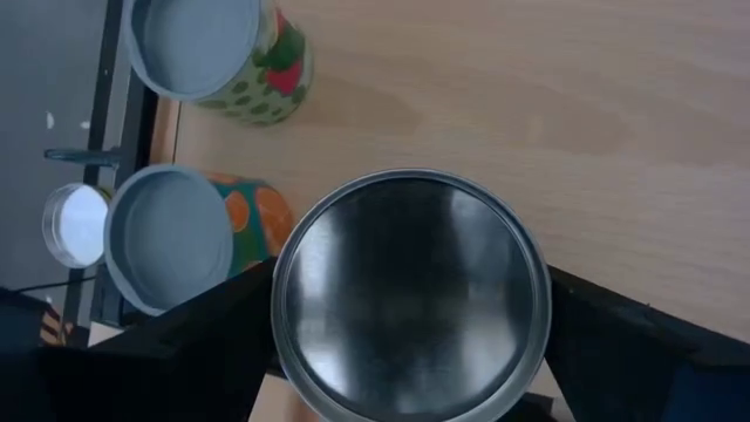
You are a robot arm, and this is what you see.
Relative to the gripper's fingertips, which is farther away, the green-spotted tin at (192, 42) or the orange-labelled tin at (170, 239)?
the green-spotted tin

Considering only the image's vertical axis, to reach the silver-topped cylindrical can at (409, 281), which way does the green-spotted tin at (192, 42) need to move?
down

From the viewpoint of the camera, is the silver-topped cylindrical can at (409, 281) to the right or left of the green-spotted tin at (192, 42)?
right

